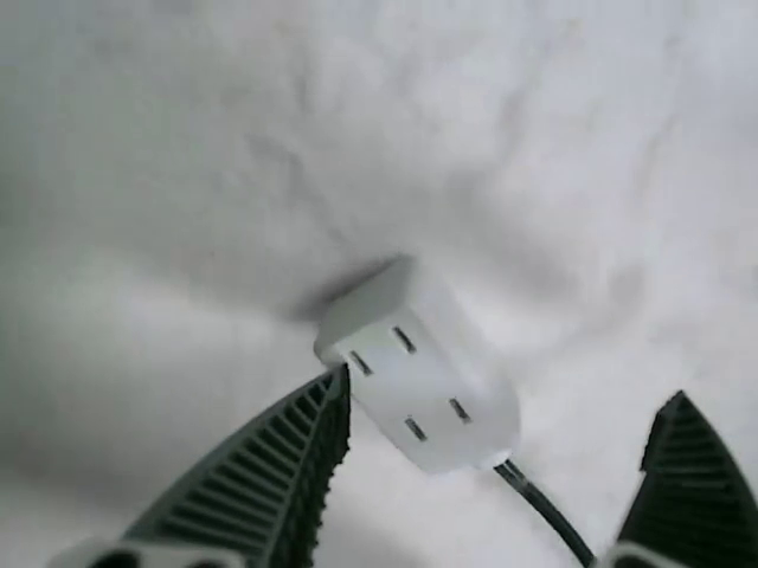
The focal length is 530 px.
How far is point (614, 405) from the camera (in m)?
0.15
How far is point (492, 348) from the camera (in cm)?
14.2
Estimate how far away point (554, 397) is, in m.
0.15
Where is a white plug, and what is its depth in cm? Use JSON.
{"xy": [417, 401], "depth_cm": 13.1}
